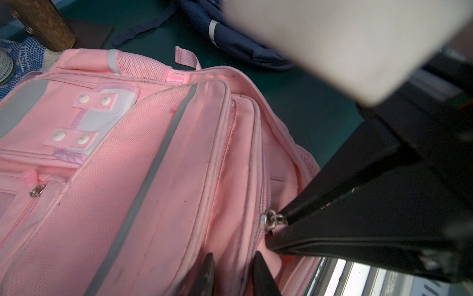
Which side edge of the image is the backpack at <151, 158> close to, left or right? Answer: left
Scanning the image from right to left, would you reach the dark strap at <150, 25> before or after the gripper? Answer: after
